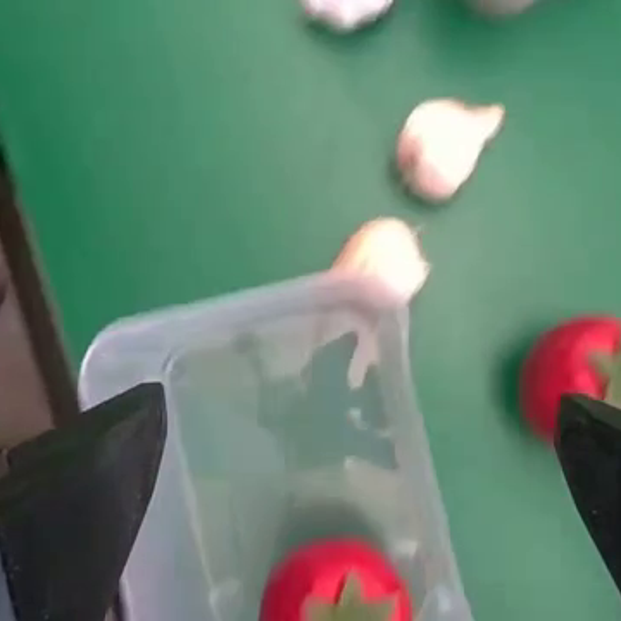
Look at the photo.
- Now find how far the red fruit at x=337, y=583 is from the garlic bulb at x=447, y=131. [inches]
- Taking depth into account, the garlic bulb at x=447, y=131 and the red fruit at x=337, y=583 are 8.7 inches apart.
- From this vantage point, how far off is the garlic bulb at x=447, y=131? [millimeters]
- Seen from the camera, the garlic bulb at x=447, y=131 lies at a depth of 281 millimeters.
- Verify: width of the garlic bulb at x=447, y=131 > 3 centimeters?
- yes
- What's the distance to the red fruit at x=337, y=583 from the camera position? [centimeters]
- The red fruit at x=337, y=583 is at a depth of 24.4 centimeters.
